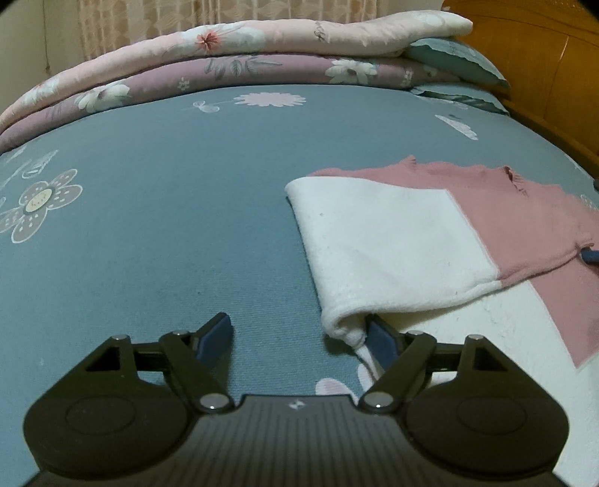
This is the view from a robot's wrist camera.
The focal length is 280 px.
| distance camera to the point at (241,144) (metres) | 0.333 |
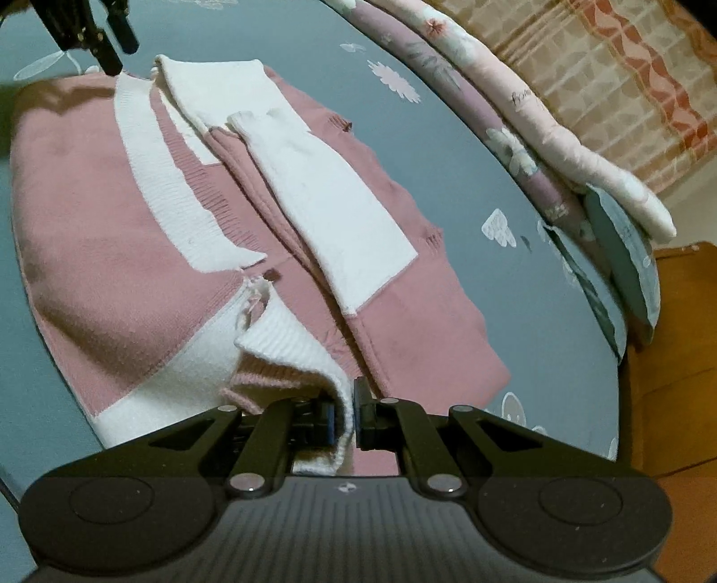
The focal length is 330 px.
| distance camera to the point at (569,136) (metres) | 0.639 |
